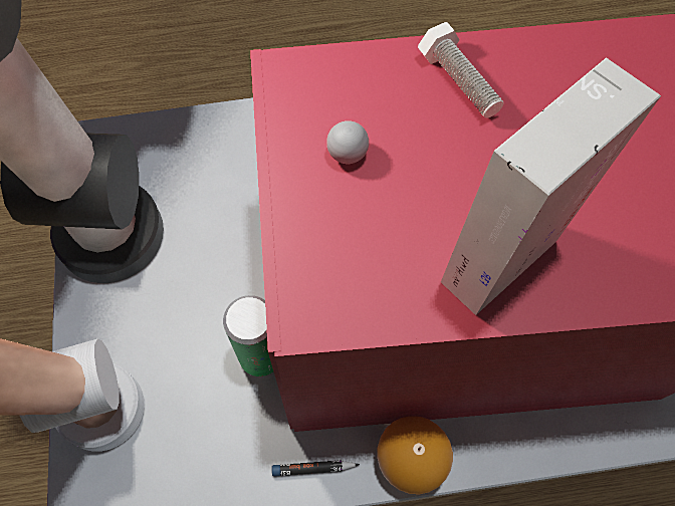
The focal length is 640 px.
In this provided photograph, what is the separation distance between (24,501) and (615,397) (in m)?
1.321

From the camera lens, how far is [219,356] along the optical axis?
0.768m

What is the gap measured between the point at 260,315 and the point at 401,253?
21.0 cm

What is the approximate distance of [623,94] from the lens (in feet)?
1.133

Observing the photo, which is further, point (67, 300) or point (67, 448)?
point (67, 300)

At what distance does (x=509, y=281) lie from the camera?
0.472 meters

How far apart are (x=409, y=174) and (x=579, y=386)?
291 millimetres

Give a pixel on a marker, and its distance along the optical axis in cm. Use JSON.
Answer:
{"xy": [311, 468], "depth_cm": 70.4}

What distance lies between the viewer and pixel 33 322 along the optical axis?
64.15 inches

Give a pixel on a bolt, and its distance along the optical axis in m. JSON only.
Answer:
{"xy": [459, 68], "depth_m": 0.544}

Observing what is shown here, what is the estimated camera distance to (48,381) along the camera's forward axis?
1.672 ft

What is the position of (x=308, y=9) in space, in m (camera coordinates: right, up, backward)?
(-0.095, 0.798, -2.105)

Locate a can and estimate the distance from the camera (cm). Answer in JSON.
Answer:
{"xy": [248, 333], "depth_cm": 64.2}

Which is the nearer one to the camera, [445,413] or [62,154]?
[62,154]

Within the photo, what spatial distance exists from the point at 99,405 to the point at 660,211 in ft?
1.716

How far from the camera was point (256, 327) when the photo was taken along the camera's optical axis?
2.115ft

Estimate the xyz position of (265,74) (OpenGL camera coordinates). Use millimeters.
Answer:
(-64, 158, -569)

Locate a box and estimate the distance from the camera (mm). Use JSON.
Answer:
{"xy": [543, 181], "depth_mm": 322}

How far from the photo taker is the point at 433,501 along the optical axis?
1.465 meters

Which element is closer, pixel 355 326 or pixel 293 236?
pixel 355 326

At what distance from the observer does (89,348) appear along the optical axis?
62.0 cm
